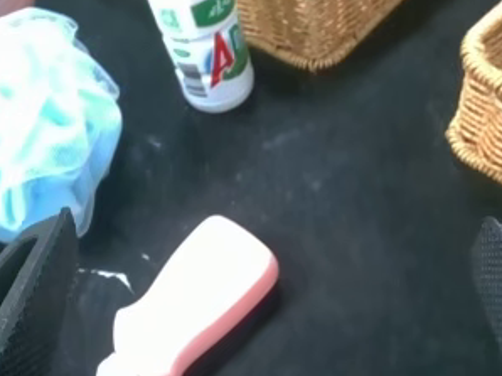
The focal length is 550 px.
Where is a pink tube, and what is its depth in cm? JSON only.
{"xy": [192, 309], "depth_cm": 28.6}
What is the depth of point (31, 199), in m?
0.307
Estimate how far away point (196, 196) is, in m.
0.352
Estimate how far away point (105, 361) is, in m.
0.289
